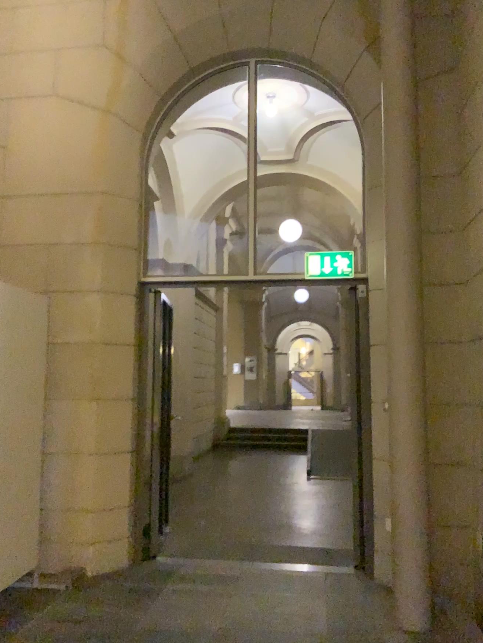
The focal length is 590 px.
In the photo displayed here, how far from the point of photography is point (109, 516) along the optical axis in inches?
168

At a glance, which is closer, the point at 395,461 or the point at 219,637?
the point at 219,637

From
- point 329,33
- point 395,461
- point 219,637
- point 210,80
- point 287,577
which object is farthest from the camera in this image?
point 210,80

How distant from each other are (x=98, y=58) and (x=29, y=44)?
0.59m

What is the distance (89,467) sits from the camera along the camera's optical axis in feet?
14.0

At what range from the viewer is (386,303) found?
11.6 feet

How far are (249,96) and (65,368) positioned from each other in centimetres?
255

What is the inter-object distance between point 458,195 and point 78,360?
2921 millimetres

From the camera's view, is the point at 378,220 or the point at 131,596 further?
the point at 378,220

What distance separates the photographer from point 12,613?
3.40 m

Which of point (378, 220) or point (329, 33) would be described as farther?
point (329, 33)

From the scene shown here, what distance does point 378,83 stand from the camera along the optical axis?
3.76 metres

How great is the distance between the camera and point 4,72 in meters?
4.66

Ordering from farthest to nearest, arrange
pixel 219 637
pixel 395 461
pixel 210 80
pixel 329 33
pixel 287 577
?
pixel 210 80 → pixel 329 33 → pixel 287 577 → pixel 395 461 → pixel 219 637

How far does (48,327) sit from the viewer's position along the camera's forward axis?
426 centimetres

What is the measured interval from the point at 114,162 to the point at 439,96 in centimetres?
241

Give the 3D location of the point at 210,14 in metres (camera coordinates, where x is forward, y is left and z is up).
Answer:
(4.49, 0.24, 2.37)

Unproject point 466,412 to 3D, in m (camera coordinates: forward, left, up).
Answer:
(3.85, -1.47, -0.59)

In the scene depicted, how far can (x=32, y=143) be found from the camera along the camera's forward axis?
457cm

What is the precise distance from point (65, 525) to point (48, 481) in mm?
334

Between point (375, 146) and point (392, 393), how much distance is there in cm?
186

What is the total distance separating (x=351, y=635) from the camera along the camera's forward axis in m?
3.17

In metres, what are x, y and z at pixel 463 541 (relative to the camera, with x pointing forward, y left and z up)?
(3.79, -1.42, -1.41)
